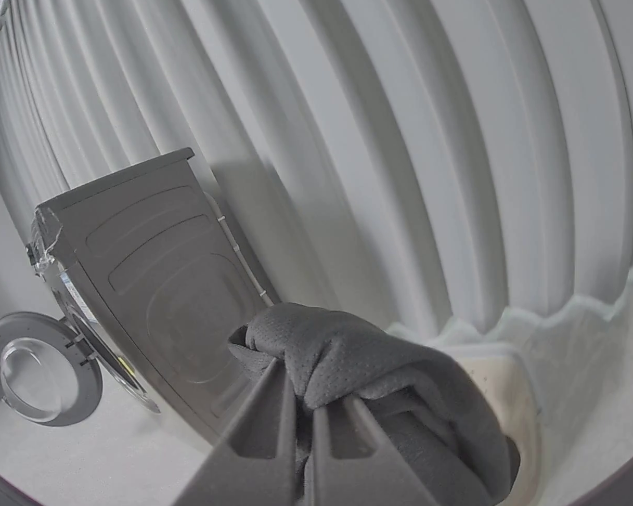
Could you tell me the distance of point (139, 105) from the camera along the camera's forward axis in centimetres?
74.8

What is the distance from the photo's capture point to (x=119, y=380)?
0.74 metres

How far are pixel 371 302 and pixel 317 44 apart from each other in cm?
76.6

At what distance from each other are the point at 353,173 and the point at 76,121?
1.36 metres

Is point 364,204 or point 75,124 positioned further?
point 75,124

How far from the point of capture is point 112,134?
0.91 meters

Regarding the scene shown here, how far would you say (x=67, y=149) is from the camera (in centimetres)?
103.6

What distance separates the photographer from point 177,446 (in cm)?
80.6

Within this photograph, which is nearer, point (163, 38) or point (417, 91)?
point (417, 91)

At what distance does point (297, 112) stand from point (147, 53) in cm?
62.5

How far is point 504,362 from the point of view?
0.36 metres

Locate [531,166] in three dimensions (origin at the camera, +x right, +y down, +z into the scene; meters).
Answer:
(0.487, -0.176, 0.493)

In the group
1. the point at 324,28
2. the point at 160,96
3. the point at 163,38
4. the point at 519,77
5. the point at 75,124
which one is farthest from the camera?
the point at 75,124

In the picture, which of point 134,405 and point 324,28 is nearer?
point 324,28

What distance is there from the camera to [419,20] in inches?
16.54

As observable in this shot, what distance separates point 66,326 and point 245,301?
629 mm

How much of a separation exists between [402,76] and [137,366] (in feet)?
2.68

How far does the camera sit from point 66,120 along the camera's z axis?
91.0 cm

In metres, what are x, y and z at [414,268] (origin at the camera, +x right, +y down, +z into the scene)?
(0.267, 0.045, 0.724)

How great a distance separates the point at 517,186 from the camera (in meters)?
0.55

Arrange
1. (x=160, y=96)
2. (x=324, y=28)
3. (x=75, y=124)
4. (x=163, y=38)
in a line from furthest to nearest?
1. (x=75, y=124)
2. (x=160, y=96)
3. (x=163, y=38)
4. (x=324, y=28)

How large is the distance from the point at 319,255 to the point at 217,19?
725 millimetres

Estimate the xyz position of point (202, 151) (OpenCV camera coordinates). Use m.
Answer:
(-0.358, -0.313, 0.756)
